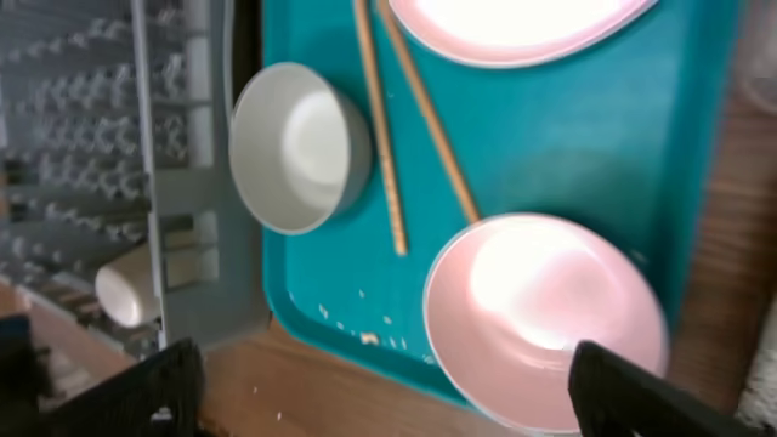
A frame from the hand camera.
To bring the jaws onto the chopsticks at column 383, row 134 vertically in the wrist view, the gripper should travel 0.7 centimetres up.
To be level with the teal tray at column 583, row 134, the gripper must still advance 15.1 centimetres.
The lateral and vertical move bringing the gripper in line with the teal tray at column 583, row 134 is 11.1 centimetres right and 2.1 centimetres up.
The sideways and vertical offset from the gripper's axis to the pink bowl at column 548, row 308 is 9.8 centimetres right and 7.9 centimetres down.
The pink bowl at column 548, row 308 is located 17.6 centimetres from the end effector's fingertips.
